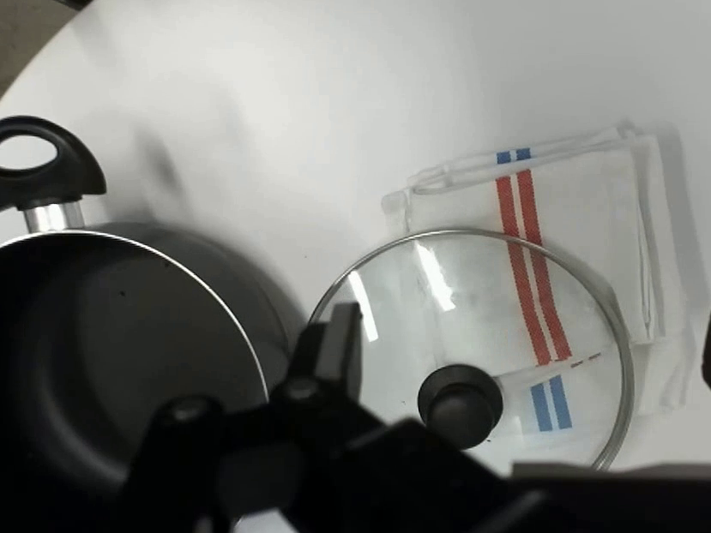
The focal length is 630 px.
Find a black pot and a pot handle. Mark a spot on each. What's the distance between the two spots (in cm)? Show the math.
Black pot: pixel (105, 320), depth ≈ 50.7 cm
Pot handle: pixel (51, 185), depth ≈ 39.1 cm
Gap in the image plane ≈ 9.9 cm
Depth gap = 50.7 − 39.1 = 11.6 cm
Distance = √(gap in the image plane² + depth gap²) = √(9.9² + 11.6²) = 15.3 cm
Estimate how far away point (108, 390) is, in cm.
51.5
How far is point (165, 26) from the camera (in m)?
0.477
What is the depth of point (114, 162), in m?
0.491
